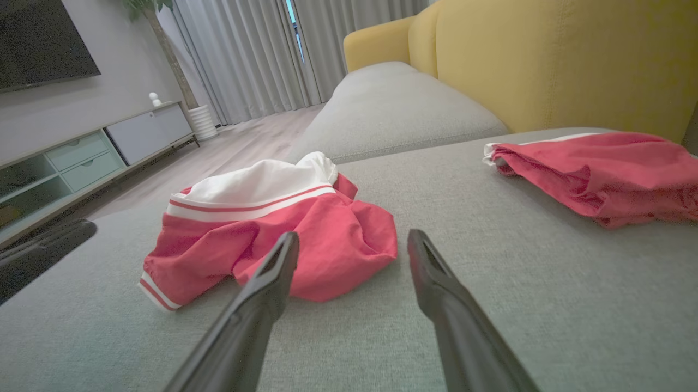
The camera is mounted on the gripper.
The point at (232,125) is at a depth of 3.80 meters.
The distance from the point at (186,106) to the point at (231,333) is 3.77 meters.
Looking at the point at (231,333) and the point at (186,106), the one further back is the point at (186,106).
In camera coordinates, the point at (334,40) has a depth of 3.26 meters.
The distance separating the point at (232,125) and the point at (332,275) is roughly 4.19 meters.
